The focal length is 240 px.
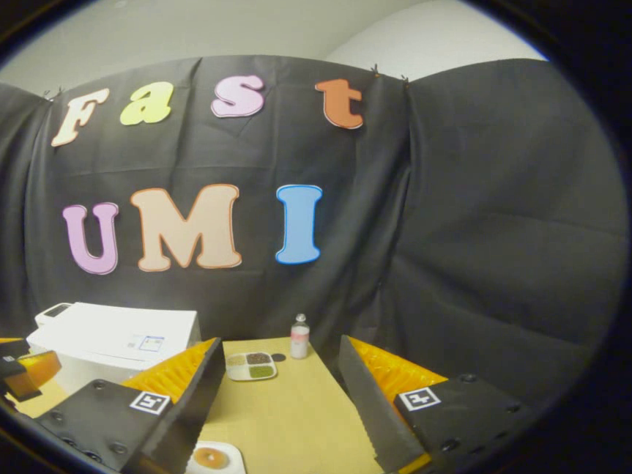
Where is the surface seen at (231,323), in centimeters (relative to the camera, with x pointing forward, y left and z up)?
(75.6, 30.1, -35.9)

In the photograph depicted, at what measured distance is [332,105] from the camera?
2.545 ft

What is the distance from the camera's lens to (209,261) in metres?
0.699

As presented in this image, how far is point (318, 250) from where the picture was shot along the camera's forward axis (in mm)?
824

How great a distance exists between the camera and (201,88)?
24.00 inches

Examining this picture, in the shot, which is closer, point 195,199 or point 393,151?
point 195,199

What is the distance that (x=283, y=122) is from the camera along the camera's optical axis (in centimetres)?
72.4

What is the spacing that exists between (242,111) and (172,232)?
0.528m

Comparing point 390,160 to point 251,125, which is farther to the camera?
point 390,160

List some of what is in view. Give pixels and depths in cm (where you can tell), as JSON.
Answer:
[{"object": "small bottle", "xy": [299, 336], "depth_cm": 67.2}, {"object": "divided tray", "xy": [250, 365], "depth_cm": 61.9}, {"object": "ring-shaped pastry", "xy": [210, 458]}]

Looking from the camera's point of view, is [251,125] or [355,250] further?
[355,250]

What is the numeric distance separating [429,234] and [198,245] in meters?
0.788

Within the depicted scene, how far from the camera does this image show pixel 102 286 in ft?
1.790

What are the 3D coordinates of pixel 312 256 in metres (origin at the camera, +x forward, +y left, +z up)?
(0.817, 0.012, -0.079)

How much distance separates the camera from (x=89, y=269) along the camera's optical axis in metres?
0.517

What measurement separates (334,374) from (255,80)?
1.445 m

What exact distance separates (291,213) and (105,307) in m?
0.688

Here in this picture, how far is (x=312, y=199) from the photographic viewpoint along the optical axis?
2.563 feet
